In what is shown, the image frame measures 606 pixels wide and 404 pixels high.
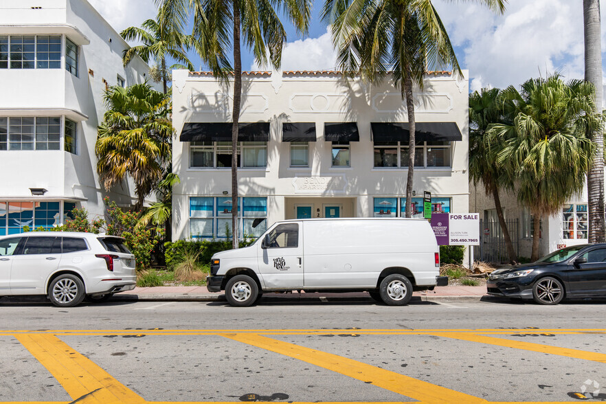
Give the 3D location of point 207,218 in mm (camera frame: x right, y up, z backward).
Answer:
(-3766, -634, -17984)

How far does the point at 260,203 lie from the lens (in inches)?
711

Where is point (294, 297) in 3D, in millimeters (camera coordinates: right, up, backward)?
(-232, -2571, -12367)

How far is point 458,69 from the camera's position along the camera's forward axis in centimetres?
1565

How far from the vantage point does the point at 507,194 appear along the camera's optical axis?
810 inches

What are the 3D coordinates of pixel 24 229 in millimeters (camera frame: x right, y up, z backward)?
(-9402, -939, -15445)

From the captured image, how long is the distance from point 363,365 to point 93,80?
697 inches

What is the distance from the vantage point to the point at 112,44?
20844 mm

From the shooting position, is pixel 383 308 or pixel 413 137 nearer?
pixel 383 308

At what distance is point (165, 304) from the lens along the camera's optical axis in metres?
11.7

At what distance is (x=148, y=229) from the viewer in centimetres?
1755

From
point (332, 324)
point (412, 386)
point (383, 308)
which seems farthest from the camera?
point (383, 308)

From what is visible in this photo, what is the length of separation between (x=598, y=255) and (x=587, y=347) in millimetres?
5453

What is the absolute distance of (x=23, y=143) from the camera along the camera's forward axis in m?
16.7

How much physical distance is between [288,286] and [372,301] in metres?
2.45

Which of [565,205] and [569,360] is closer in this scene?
[569,360]

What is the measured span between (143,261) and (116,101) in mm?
6563

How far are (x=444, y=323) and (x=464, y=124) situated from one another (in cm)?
1127

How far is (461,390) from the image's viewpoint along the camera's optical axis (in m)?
4.88

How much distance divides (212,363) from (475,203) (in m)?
21.6

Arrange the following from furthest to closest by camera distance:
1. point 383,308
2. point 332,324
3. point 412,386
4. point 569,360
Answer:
point 383,308 → point 332,324 → point 569,360 → point 412,386

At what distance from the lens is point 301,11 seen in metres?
15.3
